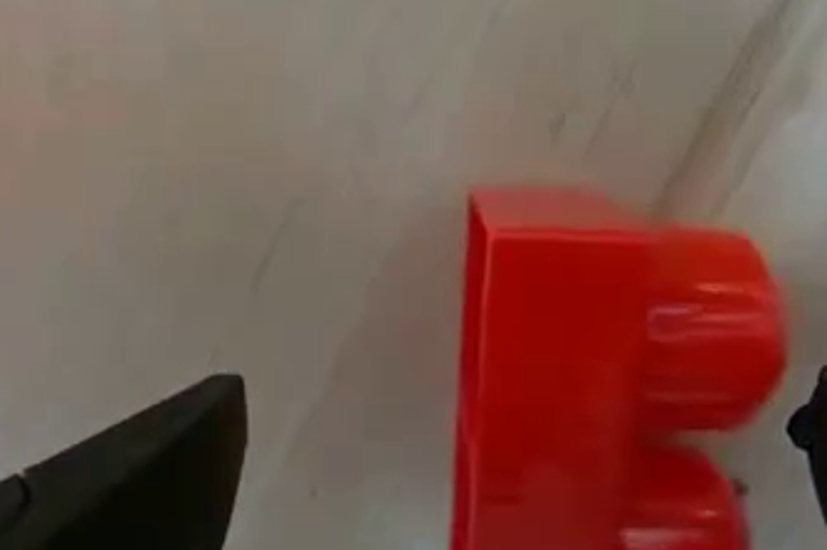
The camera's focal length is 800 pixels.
Q: In the picture from the camera on the wrist, what's the up/down difference between the red block and the gripper's direction line?
A: up 21 millimetres
Q: how far left or right do the fingers have to go to be in line with the red block
A: right 9 millimetres
Q: please estimate depth for the red block
A: 87 millimetres
